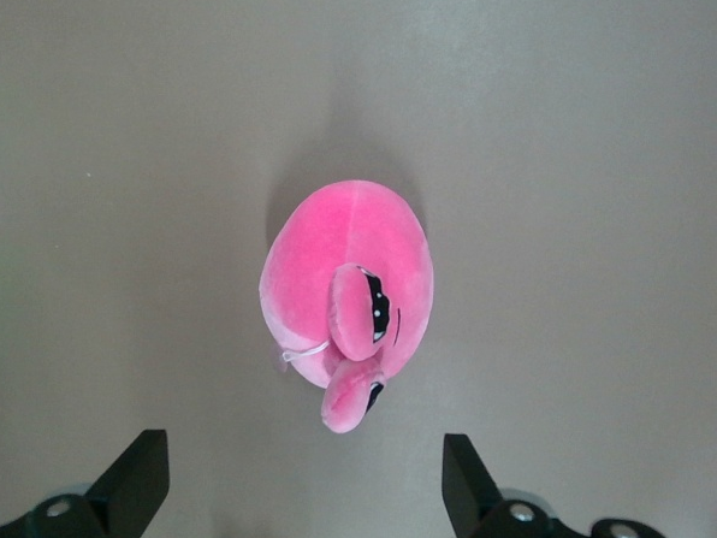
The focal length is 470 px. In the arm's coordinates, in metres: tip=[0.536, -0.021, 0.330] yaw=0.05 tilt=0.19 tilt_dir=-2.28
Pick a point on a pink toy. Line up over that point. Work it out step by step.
Pink toy: at (347, 281)
Going straight down, the gripper lands at: (347, 335)
Gap right in the picture ≈ -0.001 m
Gap up in the picture ≈ 0.031 m
Picture right, in the arm's axes = (cos(yaw), sin(yaw)) = (cos(0.05), sin(0.05)) = (0.999, 0.050)
Picture up, in the arm's axes = (-sin(yaw), cos(yaw)) = (-0.050, 0.999)
Move = gap right · picture right + gap up · picture up = -0.001 · (0.999, 0.050) + 0.031 · (-0.050, 0.999) = (-0.003, 0.031) m
Goal = tip + move = (0.536, -0.021) + (-0.003, 0.031) = (0.533, 0.010) m
Length of the move = √((-0.003)² + 0.031²) = 0.031 m
Lined up to begin with (within 0.02 m)? 0.031 ≥ 0.02, so no
